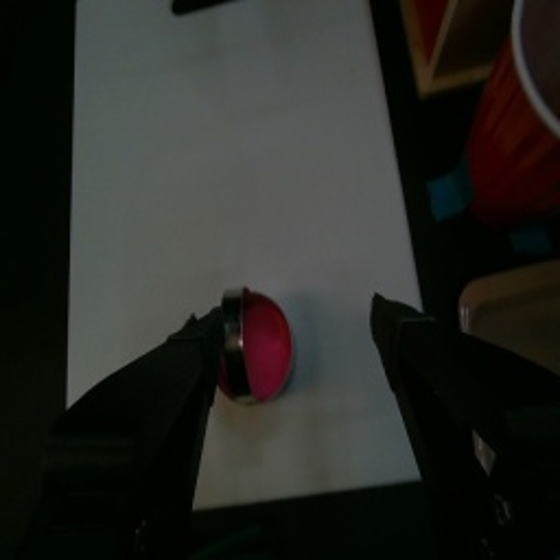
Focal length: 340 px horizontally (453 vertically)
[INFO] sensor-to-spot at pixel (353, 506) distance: 22 centimeters.
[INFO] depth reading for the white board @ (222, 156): 29 centimeters.
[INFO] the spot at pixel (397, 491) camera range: 22 centimeters.
